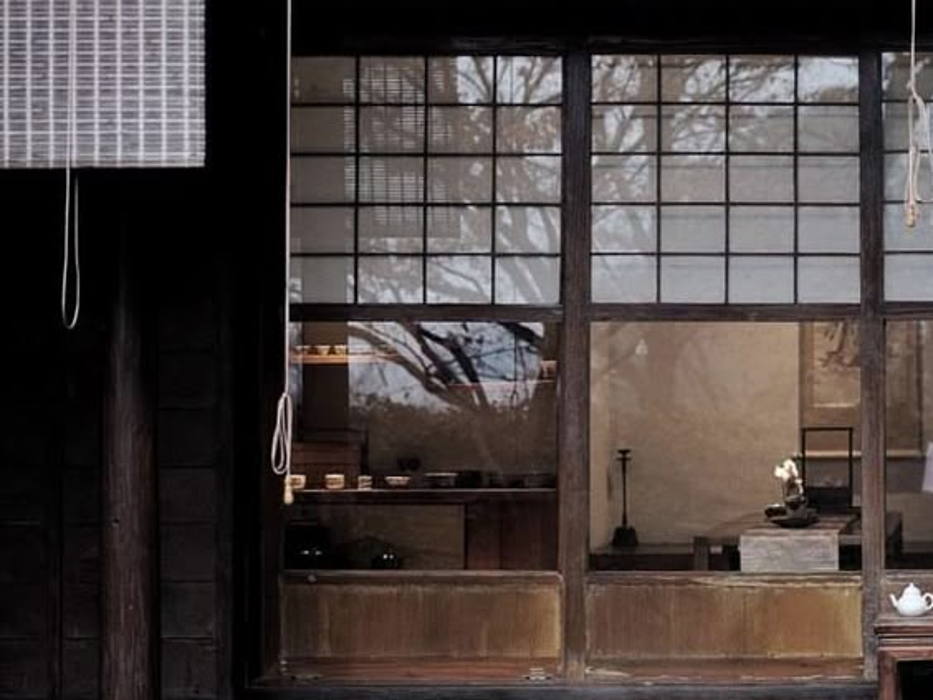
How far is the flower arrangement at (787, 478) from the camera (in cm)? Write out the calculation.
Opposite edges: (783, 460), (798, 505)
Actual size ≈ 23.3 cm
Size in pixels = √((798 − 783)² + (505 − 460)²) = 47 px
Focal length ≈ 2040 px
Distance = focal length × actual size / size in pixels = 2040 × 23.3 / 47 = 1011.3 cm
